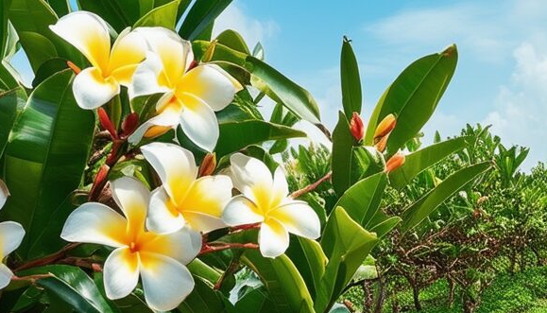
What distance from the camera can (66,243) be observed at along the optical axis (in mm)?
698

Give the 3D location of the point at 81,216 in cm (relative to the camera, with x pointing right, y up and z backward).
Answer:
(-15, -5, -58)

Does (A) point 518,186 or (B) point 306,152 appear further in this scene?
(A) point 518,186

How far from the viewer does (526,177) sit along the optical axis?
9.99m

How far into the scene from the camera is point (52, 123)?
676mm

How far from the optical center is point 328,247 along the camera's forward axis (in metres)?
0.78

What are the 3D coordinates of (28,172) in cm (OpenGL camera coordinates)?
(-22, -2, -68)

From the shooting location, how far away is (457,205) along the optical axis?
22.7 feet

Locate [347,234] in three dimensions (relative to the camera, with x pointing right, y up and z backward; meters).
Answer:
(0.07, -0.07, -0.67)

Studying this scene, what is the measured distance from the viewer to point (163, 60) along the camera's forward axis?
646mm

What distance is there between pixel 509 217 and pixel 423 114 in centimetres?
852

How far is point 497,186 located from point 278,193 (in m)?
8.17

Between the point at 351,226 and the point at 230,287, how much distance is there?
26cm

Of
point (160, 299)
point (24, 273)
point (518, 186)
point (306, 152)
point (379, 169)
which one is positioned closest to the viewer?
point (160, 299)

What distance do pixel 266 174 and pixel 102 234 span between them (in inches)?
6.1

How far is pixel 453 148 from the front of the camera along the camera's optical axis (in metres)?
0.97

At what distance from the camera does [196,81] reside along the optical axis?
0.64 meters

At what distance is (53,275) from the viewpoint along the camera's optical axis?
2.08ft

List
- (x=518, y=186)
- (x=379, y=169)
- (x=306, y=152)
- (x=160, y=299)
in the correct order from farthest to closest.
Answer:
(x=518, y=186) → (x=306, y=152) → (x=379, y=169) → (x=160, y=299)

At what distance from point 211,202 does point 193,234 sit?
3 centimetres

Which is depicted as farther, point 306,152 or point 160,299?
point 306,152

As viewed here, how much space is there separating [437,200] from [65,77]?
475 mm

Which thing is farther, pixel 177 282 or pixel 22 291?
pixel 22 291
